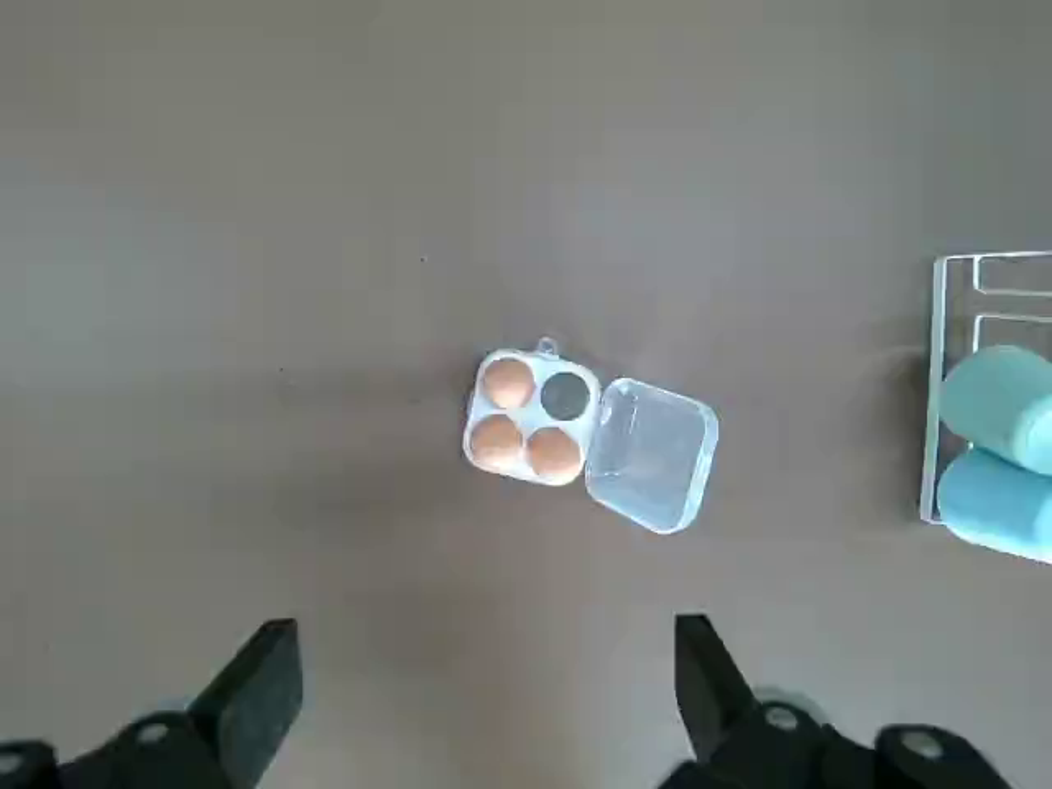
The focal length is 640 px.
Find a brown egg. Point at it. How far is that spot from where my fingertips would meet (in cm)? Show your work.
Where the fingertips would meet: at (493, 620), depth ~ 15.6 cm
Brown egg: at (510, 385), depth ~ 49.9 cm
Forward = object depth - fingertip depth = 49.9 - 15.6 = 34.3 cm
Right of the fingertips ~ -0.5 cm
Down from the fingertips ~ -6.4 cm
Distance = sqrt(forward**2 + right**2 + down**2) = sqrt(34.3**2 + (-0.5)**2 + (-6.4)**2) = 34.9 cm
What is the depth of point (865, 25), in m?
0.500
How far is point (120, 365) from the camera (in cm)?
56.0
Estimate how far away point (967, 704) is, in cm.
57.9
